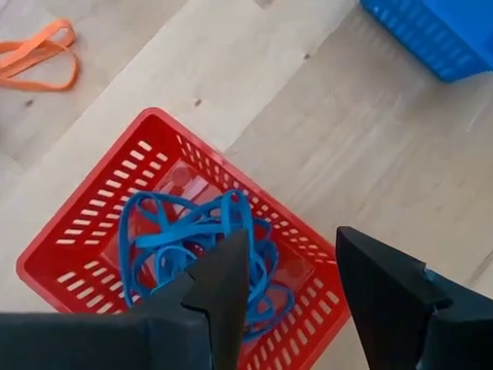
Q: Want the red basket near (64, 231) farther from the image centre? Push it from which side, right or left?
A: right
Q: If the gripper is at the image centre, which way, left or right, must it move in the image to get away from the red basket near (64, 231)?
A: right
